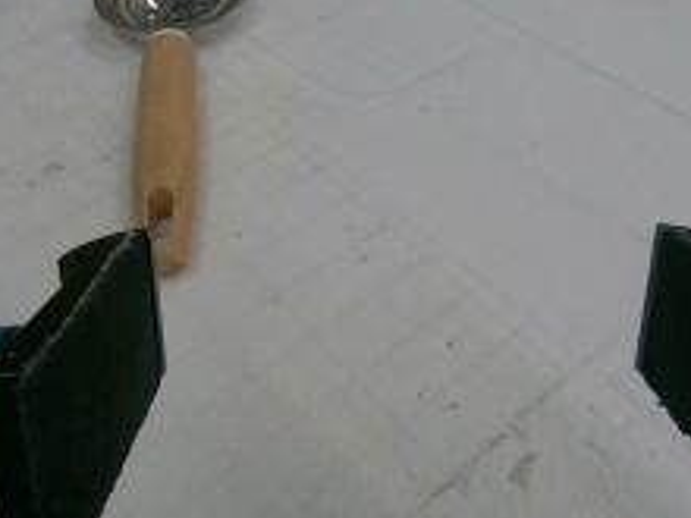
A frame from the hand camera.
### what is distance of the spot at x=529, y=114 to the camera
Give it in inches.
11.0 inches.

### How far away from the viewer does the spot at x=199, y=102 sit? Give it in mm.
288 millimeters.

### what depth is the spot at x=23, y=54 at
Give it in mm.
314 millimeters.

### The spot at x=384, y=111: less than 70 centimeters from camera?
Yep.

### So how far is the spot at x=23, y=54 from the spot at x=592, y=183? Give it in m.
0.259 meters.

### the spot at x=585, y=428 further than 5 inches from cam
Yep.

